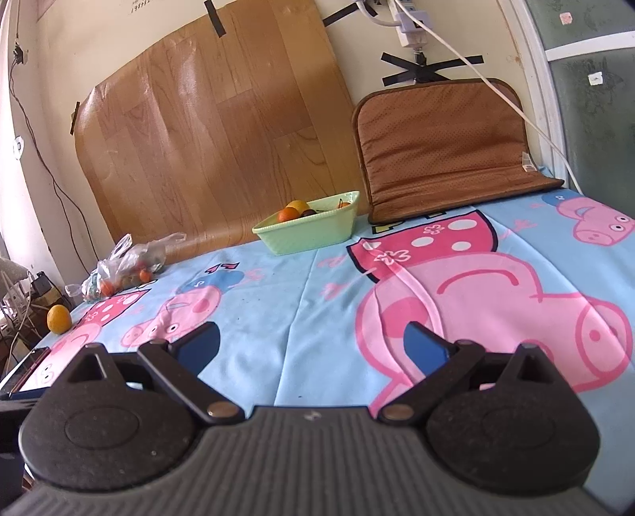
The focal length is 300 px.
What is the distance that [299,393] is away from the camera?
197 mm

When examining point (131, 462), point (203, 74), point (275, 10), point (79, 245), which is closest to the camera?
point (131, 462)

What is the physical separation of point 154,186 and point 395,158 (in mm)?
581

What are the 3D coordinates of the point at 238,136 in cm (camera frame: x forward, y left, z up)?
(58.0, 15.5, 25.4)

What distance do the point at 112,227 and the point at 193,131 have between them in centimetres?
41.7

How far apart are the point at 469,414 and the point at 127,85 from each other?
0.848 m

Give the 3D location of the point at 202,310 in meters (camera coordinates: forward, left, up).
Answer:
(0.372, 0.146, -0.072)

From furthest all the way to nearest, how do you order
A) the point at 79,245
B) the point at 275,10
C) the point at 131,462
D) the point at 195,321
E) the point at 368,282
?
the point at 79,245, the point at 275,10, the point at 195,321, the point at 368,282, the point at 131,462

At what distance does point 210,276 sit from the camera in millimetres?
492

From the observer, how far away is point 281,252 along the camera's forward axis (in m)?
0.481

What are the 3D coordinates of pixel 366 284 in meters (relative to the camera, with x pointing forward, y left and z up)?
(0.303, -0.057, -0.029)

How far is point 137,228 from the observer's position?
0.737 m

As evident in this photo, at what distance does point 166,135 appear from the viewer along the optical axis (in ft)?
1.984

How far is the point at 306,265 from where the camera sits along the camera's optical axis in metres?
0.405

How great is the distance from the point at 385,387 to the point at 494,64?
654mm

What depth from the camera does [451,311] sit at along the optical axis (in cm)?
22.0

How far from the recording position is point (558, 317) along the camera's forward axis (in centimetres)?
16.1

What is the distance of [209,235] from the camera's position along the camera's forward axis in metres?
0.703

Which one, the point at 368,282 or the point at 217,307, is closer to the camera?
the point at 368,282

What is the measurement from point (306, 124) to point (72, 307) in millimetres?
797

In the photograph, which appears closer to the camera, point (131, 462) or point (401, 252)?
point (131, 462)

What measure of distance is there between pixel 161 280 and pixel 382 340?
1.688ft

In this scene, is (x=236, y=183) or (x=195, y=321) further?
(x=236, y=183)
